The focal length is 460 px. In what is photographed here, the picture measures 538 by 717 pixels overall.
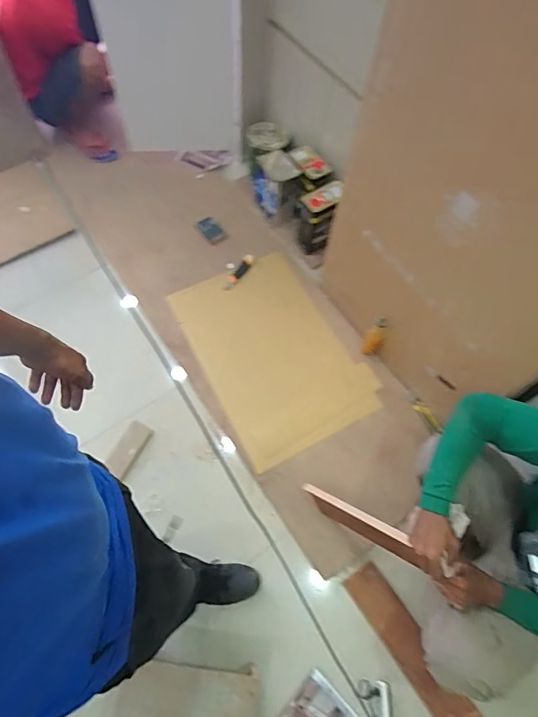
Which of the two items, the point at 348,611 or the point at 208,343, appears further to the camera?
the point at 208,343

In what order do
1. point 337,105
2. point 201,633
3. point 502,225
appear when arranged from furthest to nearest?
point 337,105, point 201,633, point 502,225

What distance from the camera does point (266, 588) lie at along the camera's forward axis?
1.31 metres

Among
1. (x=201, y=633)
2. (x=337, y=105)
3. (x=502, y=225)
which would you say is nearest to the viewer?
(x=502, y=225)

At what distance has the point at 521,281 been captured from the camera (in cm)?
99.2

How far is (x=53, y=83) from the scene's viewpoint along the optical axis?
5.674ft

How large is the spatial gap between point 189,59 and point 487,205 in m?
1.26

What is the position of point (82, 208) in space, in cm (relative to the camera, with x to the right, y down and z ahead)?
(-72.2, -57.9, 178.4)

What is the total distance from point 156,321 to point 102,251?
35.7cm

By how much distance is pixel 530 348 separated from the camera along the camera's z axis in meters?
1.05

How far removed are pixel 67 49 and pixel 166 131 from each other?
0.42 m

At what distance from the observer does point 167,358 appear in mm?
1602

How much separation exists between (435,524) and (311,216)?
108.3 cm

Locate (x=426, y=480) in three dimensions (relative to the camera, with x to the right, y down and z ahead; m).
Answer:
(0.349, 0.272, 1.025)

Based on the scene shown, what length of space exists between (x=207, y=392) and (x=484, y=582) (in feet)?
3.10

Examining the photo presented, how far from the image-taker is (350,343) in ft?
5.30

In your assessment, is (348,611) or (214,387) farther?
(214,387)

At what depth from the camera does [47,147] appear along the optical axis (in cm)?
184.2

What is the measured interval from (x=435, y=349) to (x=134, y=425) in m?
0.95

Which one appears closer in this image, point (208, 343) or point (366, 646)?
point (366, 646)

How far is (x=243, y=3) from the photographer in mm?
1487

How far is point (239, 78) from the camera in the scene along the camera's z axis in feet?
5.50

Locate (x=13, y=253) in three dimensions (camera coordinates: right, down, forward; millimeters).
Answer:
(-976, -401, 1758)
